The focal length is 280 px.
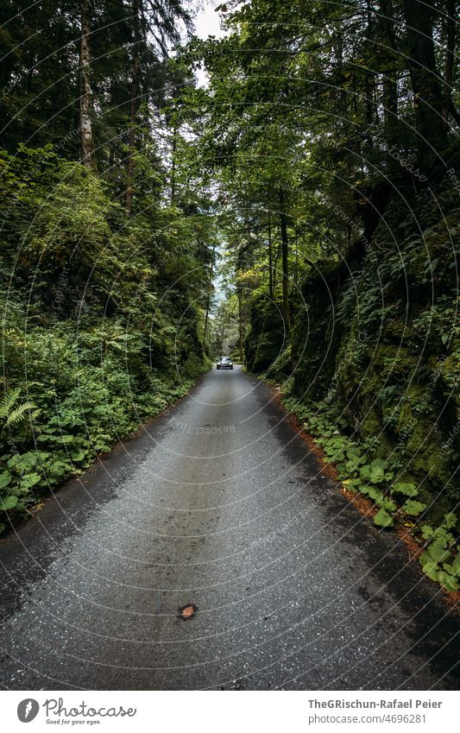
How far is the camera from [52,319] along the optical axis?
7.71 meters

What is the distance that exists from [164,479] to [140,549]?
1683 mm

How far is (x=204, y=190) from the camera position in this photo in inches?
455

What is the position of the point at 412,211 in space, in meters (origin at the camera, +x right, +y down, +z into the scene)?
(3.62, -3.09, 5.60)

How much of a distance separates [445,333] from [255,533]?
11.7 feet

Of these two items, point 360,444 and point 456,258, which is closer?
point 456,258

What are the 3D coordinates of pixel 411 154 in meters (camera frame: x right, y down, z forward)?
(3.76, -4.40, 5.84)

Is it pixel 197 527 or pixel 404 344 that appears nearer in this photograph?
pixel 197 527

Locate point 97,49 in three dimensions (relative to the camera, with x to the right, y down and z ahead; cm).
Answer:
(-546, -1302, 1157)

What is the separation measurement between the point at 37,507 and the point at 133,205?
45.4 ft

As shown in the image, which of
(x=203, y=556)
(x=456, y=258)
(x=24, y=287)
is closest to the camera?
(x=203, y=556)

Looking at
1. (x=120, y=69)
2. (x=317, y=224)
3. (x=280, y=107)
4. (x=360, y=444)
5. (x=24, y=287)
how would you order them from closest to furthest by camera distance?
(x=360, y=444)
(x=280, y=107)
(x=24, y=287)
(x=317, y=224)
(x=120, y=69)

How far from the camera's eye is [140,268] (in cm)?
1103

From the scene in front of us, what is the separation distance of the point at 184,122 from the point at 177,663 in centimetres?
958

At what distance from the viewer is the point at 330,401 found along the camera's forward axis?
7.30m

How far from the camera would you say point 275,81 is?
5.93m

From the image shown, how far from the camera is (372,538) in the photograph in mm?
3385

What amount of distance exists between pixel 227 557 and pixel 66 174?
11335 mm

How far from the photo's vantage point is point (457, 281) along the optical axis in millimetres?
3980

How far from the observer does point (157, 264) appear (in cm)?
1426

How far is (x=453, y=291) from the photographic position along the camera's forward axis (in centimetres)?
398

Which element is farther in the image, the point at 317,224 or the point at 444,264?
the point at 317,224

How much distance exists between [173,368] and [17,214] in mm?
7783
